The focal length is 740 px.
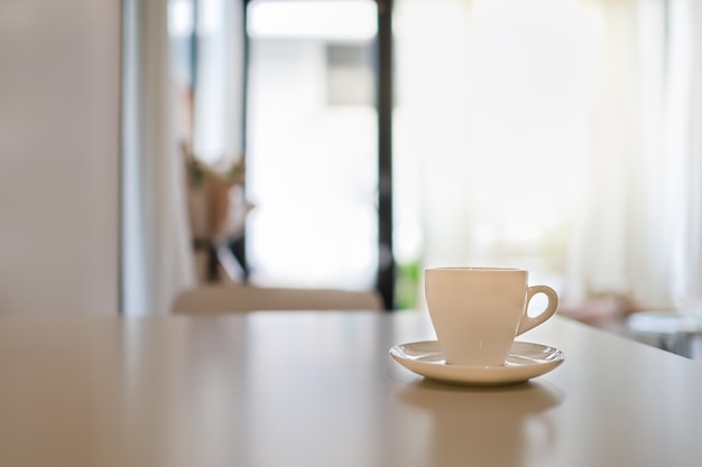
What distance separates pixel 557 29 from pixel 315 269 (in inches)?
77.1

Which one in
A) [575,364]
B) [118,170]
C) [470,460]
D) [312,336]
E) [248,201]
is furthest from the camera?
[248,201]

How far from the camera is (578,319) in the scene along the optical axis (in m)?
3.35

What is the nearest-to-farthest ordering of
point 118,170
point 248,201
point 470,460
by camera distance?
point 470,460 < point 118,170 < point 248,201

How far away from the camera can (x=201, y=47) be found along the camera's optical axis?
3637 millimetres

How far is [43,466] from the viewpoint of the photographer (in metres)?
0.37

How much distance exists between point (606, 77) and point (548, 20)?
0.47m

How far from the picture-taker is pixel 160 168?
2.64 m

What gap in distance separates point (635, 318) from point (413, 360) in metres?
2.96

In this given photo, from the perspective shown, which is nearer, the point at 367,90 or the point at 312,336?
the point at 312,336

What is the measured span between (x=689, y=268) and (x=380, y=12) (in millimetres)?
2264

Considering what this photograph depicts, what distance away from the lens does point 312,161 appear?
405cm

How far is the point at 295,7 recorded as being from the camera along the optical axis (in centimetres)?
409

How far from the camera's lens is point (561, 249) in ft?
14.2

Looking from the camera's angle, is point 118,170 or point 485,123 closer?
point 118,170

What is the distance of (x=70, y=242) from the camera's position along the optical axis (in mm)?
2039

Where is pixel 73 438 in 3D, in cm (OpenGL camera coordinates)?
(-16, -12, -42)

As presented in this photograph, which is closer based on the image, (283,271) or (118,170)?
(118,170)

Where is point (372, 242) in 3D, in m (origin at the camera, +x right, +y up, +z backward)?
(0.12, -0.05, -4.07)

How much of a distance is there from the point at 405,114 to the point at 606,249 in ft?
4.61

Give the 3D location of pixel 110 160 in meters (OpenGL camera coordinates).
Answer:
(-0.80, 0.24, -2.47)

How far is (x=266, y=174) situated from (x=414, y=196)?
0.83 m

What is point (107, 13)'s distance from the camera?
2.43m
